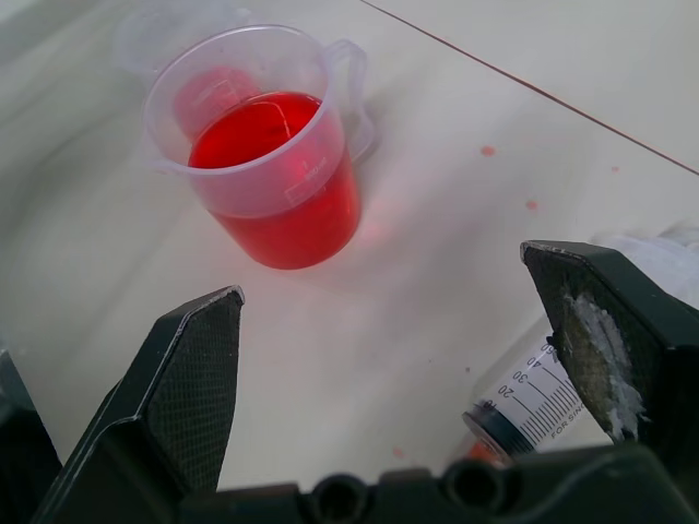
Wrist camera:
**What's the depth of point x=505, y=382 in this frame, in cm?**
20.2 centimeters

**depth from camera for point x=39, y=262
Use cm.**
27.2 centimeters

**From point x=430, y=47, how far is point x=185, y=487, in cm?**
32.1 centimeters

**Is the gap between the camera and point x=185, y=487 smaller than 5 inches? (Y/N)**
Y

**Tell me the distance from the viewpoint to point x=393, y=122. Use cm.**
28.2 centimeters

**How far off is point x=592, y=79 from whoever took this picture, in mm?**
284 millimeters

